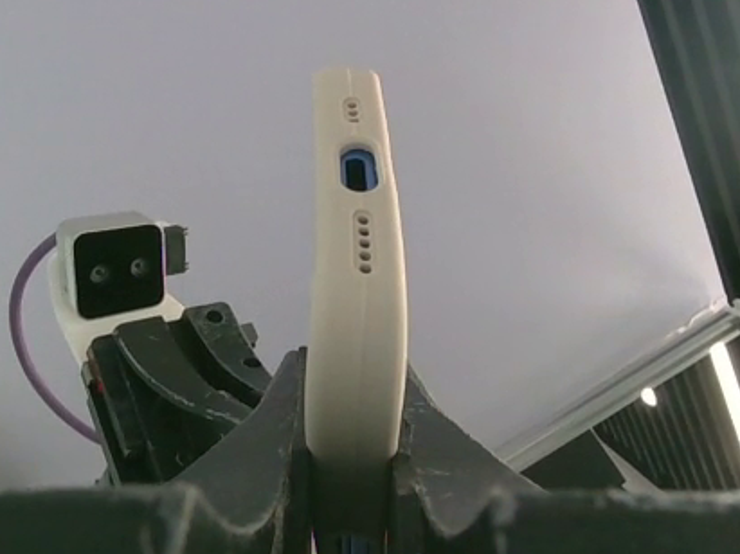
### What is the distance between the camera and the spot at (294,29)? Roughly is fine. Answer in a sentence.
In this image, the depth of the spot at (294,29) is roughly 75 cm.

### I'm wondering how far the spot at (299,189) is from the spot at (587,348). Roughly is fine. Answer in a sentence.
Taking depth into account, the spot at (587,348) and the spot at (299,189) are 45 cm apart.

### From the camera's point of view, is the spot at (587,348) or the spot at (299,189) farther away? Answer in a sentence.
Of the two, the spot at (299,189) and the spot at (587,348), the farther is the spot at (587,348).

